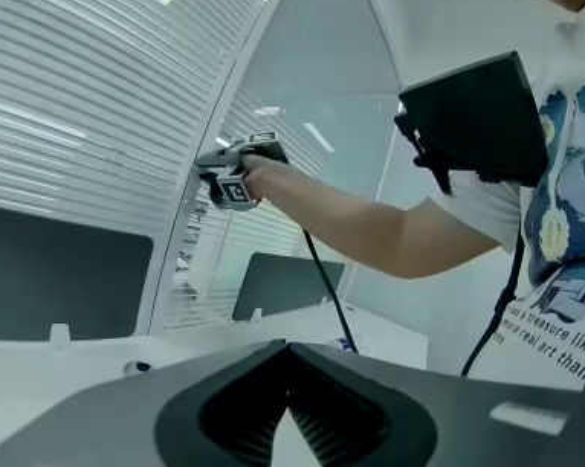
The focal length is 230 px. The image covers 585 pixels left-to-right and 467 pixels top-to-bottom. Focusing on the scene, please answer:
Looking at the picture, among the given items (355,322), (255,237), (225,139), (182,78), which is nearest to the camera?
(182,78)

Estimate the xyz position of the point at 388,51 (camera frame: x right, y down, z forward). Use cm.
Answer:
(63.3, -118.2, 120.4)

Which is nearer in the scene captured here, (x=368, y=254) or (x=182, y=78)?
(x=368, y=254)

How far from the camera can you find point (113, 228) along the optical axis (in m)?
0.39

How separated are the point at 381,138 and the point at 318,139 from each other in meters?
0.72

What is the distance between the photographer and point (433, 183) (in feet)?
4.30

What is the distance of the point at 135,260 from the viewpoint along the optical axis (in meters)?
0.41

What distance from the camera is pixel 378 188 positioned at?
4.926ft

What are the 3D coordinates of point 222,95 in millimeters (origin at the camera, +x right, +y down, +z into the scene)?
(-167, -333, 490)

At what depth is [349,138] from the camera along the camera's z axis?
3.428 ft

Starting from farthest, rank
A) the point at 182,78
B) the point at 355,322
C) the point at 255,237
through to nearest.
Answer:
the point at 355,322 → the point at 255,237 → the point at 182,78

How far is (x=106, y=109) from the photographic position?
32.4 cm

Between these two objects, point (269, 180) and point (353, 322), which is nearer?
point (269, 180)

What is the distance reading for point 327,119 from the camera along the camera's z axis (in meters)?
0.88

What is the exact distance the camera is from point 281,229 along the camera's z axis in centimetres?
81.5

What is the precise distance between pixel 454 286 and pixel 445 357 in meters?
0.43

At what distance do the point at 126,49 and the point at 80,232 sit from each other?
1.179 feet

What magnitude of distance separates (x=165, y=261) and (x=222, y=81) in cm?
45.6

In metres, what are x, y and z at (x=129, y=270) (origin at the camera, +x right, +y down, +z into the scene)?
(-0.330, 0.077, 0.405)

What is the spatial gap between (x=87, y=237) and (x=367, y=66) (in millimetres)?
1368

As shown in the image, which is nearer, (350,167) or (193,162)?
(193,162)

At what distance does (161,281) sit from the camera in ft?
1.59

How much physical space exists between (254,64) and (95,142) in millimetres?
455
